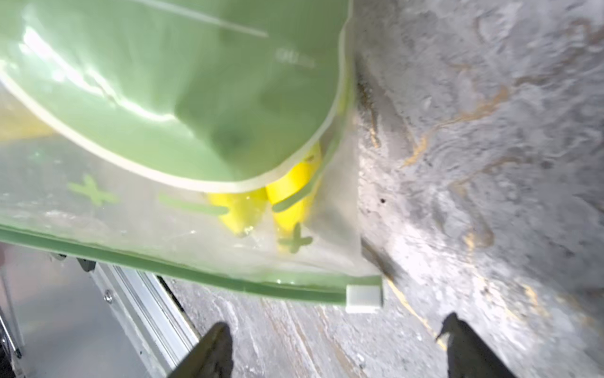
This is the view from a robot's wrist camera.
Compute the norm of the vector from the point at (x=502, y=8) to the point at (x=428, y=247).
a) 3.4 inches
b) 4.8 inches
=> a)
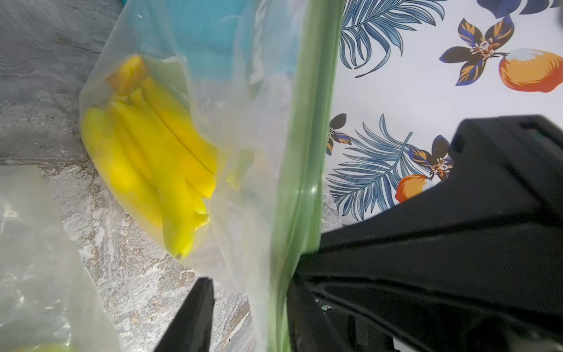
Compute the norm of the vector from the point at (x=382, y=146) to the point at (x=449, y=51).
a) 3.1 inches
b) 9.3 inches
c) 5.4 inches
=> b)
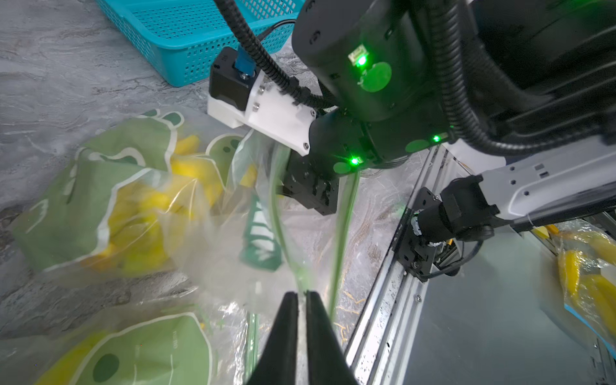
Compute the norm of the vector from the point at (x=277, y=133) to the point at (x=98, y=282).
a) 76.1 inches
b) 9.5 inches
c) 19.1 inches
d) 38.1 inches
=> b)
